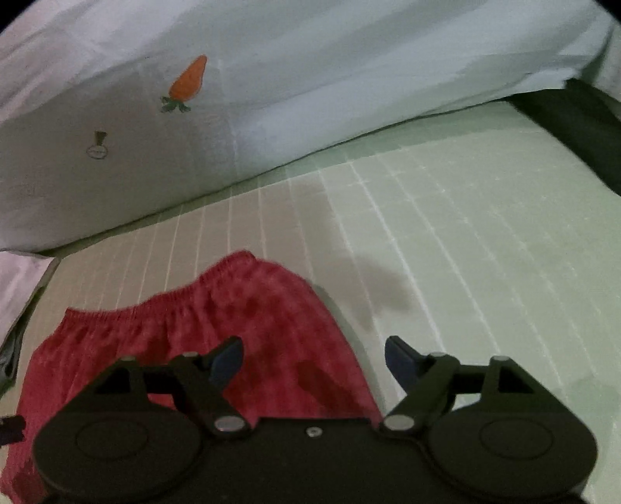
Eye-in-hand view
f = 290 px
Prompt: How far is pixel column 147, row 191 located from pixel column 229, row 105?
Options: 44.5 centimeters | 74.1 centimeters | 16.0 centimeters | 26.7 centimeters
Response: 16.0 centimeters

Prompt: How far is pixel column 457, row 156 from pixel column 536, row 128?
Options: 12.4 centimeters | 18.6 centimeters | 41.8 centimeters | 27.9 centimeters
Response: 18.6 centimeters

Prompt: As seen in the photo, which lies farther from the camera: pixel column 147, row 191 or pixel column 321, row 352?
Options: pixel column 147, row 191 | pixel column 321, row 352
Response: pixel column 147, row 191

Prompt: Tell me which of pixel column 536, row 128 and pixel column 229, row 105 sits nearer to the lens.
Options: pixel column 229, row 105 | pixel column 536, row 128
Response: pixel column 229, row 105

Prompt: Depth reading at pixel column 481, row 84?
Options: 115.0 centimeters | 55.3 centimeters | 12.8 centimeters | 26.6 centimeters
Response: 26.6 centimeters

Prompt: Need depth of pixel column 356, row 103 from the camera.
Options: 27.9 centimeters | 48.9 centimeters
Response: 27.9 centimeters

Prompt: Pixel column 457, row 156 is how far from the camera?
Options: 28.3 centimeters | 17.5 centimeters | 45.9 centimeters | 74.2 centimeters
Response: 28.3 centimeters

